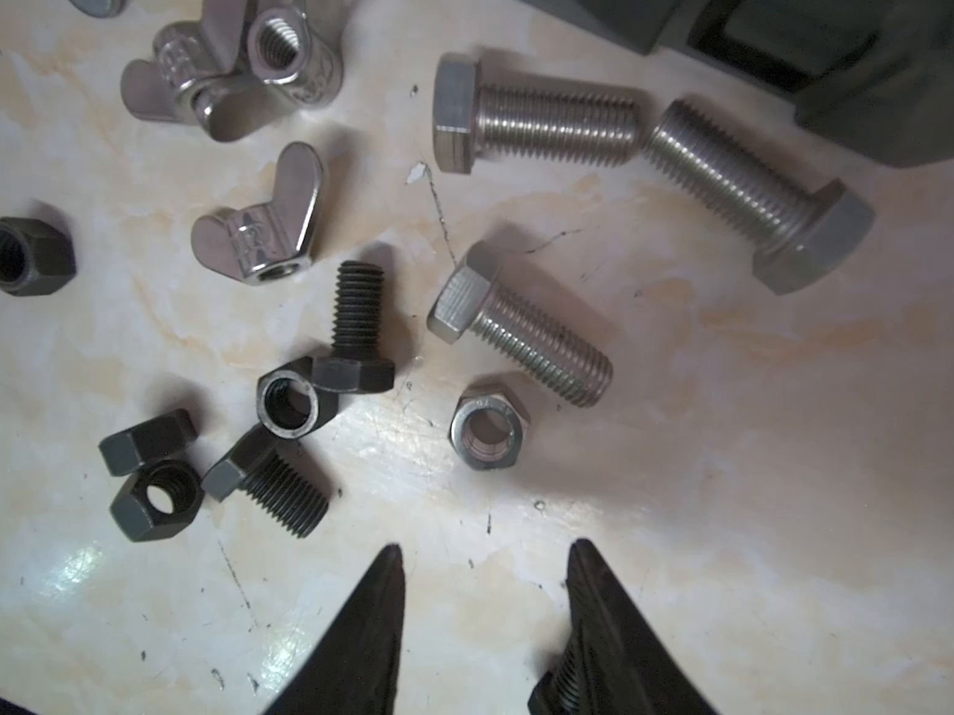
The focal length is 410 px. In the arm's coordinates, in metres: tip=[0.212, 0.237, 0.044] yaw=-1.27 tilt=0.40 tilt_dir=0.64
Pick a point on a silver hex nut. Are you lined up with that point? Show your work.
Silver hex nut: pixel (486, 435)
Where the gripper would land: (508, 498)
Offset right in the picture: about -0.006 m
Offset up in the picture: about 0.020 m
Picture right, in the arm's axes = (cos(yaw), sin(yaw)) = (cos(-1.27), sin(-1.27)) = (0.296, -0.955)
Picture up, in the arm's axes = (-sin(yaw), cos(yaw)) = (0.955, 0.296)
Move = offset right * picture right + offset up * picture up = -0.006 * (0.296, -0.955) + 0.020 * (0.955, 0.296) = (0.017, 0.012) m
Goal = tip + move = (0.212, 0.237) + (0.017, 0.012) = (0.229, 0.249) m
Length of the move = sqrt(0.017^2 + 0.012^2) = 0.021 m
Lined up (within 0.02 m)? 0.021 >= 0.02, so no
